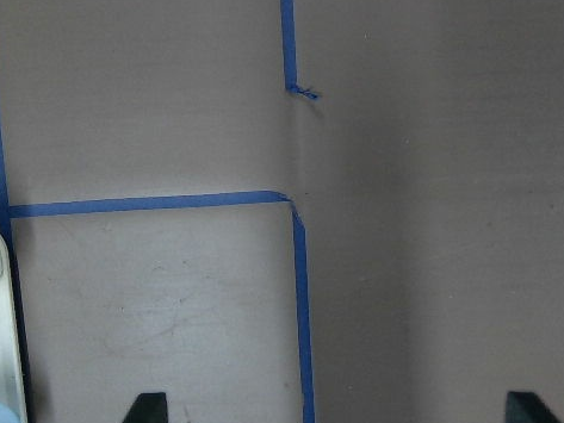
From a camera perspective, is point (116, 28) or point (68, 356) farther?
point (68, 356)

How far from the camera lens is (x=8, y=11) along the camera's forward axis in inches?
17.24

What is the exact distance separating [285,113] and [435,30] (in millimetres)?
138

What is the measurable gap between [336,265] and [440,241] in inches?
3.50

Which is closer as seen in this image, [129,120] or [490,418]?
[129,120]

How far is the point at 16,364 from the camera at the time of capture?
467 millimetres

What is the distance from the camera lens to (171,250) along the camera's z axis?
46.1 centimetres

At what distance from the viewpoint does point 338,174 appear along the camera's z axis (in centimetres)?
45.2

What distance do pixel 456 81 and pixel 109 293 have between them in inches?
13.16

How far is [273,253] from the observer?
0.461 metres

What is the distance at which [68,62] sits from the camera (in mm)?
443

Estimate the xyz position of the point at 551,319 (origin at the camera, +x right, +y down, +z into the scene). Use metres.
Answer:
(0.230, 0.093, 0.467)

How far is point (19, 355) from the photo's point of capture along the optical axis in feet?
1.549

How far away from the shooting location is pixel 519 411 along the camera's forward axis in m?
0.135

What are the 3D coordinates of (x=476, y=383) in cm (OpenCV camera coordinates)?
(16.7, 14.8, 47.4)

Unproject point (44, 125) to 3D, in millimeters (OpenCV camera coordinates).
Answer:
(-190, -69, 449)

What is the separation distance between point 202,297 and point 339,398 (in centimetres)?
14.6

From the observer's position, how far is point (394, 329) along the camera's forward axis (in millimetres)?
468

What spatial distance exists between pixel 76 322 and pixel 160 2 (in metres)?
0.270

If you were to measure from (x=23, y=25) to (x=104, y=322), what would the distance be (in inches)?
9.73
